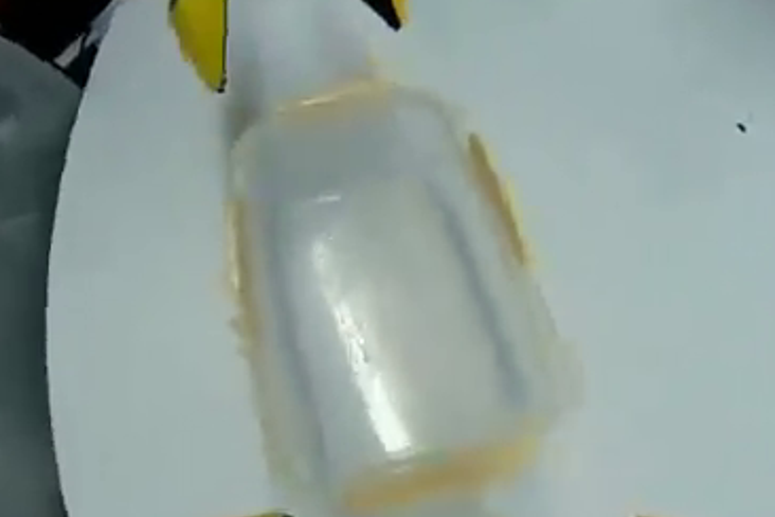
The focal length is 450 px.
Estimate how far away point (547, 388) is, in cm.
22.4
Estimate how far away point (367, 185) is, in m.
0.263
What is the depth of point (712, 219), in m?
0.283
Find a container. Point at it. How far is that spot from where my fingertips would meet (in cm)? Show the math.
Where the fingertips would meet: at (491, 490), depth ≈ 12.8 cm
Container: at (401, 346), depth ≈ 22.6 cm
Ahead = object depth - fingertip depth = 22.6 - 12.8 = 9.8 cm
Right of the fingertips ≈ -3.9 cm
Down from the fingertips ≈ -3.6 cm
Total distance = √(ahead² + right² + down²) = √(9.8² + (-3.9)² + (-3.6)²) = 11.1 cm
